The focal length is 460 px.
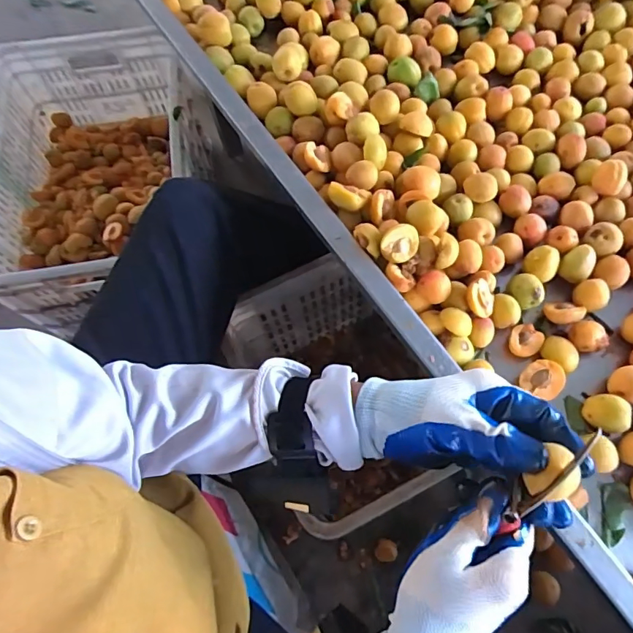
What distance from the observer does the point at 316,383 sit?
37.2cm

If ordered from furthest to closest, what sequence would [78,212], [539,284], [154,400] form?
[78,212]
[539,284]
[154,400]

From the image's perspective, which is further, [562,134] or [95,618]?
[562,134]

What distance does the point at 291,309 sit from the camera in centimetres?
77.7

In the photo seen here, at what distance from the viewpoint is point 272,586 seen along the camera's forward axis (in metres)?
0.542

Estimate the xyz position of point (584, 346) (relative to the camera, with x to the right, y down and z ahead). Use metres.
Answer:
(0.287, 0.032, 0.478)

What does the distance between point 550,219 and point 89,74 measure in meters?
0.953

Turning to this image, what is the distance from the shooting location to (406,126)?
0.579 metres

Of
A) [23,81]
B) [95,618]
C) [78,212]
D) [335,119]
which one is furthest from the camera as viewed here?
[23,81]

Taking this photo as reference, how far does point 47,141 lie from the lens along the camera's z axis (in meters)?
1.069

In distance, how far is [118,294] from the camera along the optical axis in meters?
0.561

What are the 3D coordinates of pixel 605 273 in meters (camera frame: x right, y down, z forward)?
(0.328, -0.048, 0.507)

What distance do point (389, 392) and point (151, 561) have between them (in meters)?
0.193

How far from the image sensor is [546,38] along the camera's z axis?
2.194 ft

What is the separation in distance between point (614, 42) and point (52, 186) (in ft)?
3.339

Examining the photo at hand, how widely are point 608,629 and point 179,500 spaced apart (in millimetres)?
776

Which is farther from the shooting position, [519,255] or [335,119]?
[335,119]

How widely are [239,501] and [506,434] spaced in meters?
0.403

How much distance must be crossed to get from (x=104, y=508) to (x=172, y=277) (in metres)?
0.322

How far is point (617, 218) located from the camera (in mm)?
538

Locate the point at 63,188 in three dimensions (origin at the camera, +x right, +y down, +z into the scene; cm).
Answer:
(-49.8, -25.1, 97.1)

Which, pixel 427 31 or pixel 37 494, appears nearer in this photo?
pixel 37 494

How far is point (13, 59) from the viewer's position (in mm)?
963
